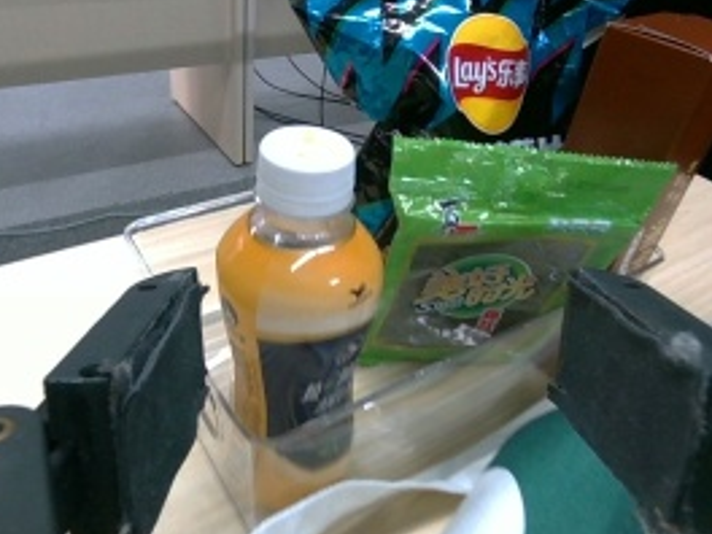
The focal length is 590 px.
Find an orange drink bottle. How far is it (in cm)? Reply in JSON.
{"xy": [298, 303], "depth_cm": 18.6}
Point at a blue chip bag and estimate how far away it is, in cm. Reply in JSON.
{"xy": [467, 57], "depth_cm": 27.5}
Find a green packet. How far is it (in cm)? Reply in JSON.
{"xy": [513, 257], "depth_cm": 26.1}
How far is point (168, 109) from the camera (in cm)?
211.6
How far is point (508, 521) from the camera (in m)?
0.175
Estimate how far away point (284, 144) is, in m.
0.180
